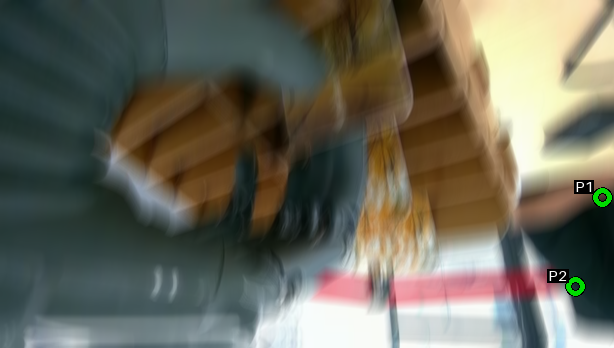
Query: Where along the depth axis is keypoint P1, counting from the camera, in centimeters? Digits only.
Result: 60.3
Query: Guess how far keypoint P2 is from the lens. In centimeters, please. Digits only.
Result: 60.6
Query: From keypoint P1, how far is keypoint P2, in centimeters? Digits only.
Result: 18.1
